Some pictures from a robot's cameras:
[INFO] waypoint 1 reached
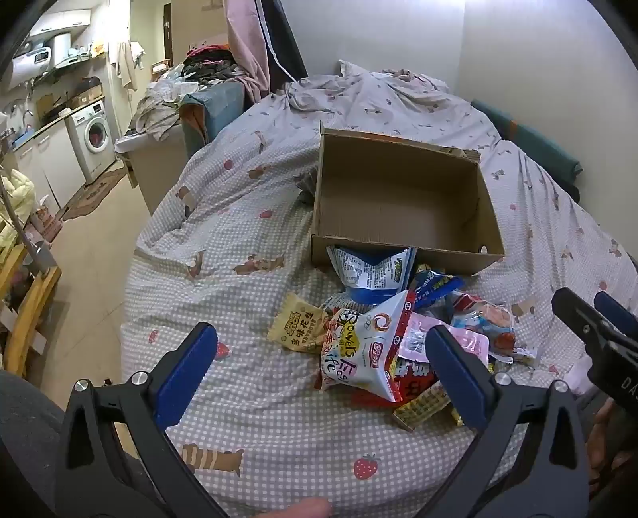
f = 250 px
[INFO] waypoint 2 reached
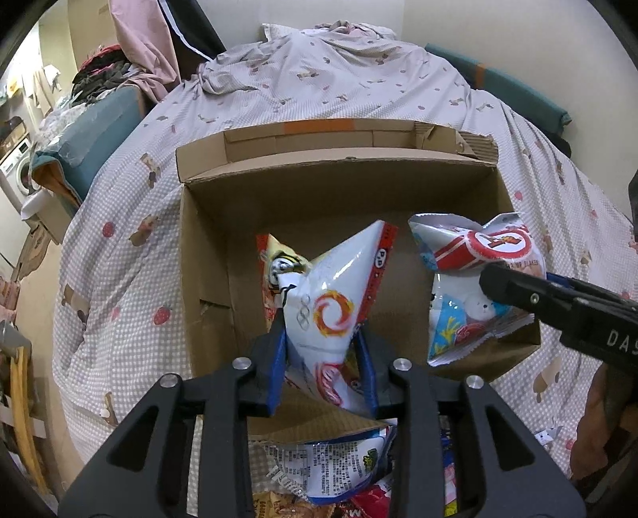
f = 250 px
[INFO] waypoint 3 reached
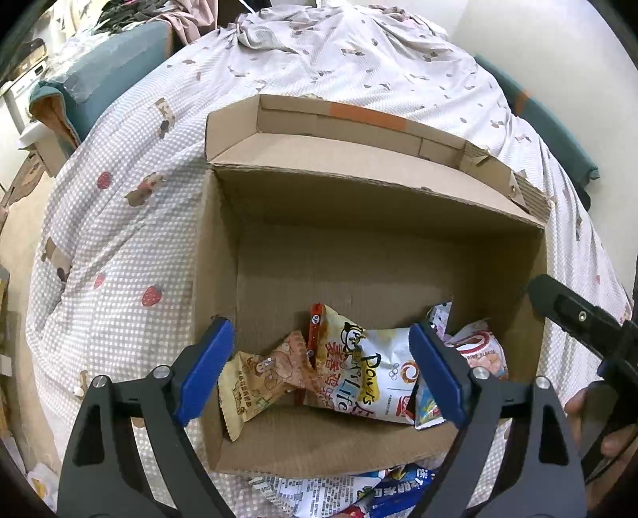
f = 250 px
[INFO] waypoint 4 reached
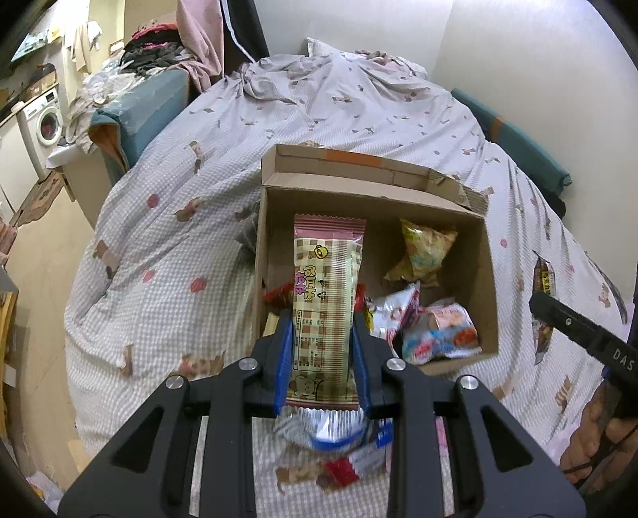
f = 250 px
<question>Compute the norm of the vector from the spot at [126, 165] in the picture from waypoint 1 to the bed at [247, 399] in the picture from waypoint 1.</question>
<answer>They're about 97.8 cm apart.</answer>
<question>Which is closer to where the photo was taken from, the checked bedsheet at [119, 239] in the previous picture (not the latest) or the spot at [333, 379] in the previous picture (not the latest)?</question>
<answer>I'd say the spot at [333, 379] in the previous picture (not the latest).</answer>
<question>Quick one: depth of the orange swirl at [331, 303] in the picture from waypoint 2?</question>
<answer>The orange swirl at [331, 303] in the picture from waypoint 2 sits about 8.6 cm away.</answer>
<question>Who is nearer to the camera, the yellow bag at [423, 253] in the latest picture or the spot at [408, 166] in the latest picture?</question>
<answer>The yellow bag at [423, 253] in the latest picture, I think.</answer>
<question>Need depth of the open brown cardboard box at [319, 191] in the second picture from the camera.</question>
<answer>Somewhere near 20.0 cm.</answer>
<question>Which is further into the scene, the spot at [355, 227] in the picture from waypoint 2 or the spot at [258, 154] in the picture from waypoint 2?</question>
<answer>The farther one is the spot at [258, 154] in the picture from waypoint 2.</answer>
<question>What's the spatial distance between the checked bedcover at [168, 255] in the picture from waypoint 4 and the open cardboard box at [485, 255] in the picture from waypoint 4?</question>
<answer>Just about 44.2 cm.</answer>
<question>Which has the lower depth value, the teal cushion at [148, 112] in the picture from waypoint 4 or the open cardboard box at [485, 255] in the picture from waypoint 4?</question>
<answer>The nearer one is the open cardboard box.</answer>
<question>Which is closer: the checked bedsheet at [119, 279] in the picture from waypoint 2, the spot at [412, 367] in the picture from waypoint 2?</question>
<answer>Should be the spot at [412, 367] in the picture from waypoint 2.</answer>
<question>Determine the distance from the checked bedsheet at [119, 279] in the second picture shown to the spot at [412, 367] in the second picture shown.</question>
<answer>Straight line: 35.7 cm.</answer>
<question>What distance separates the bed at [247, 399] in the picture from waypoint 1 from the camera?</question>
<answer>21.5 cm.</answer>
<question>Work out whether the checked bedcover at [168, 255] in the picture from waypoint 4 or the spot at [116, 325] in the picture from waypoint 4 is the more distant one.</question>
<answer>Probably the checked bedcover at [168, 255] in the picture from waypoint 4.</answer>
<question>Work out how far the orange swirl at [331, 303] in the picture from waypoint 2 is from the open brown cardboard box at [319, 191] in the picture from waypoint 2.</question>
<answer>Roughly 13.4 cm.</answer>
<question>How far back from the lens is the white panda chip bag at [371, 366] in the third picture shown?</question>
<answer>It's about 16.3 cm away.</answer>
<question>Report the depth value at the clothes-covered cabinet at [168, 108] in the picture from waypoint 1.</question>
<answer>That's 59.4 cm.</answer>
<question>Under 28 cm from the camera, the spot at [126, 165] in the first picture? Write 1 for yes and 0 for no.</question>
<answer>0</answer>
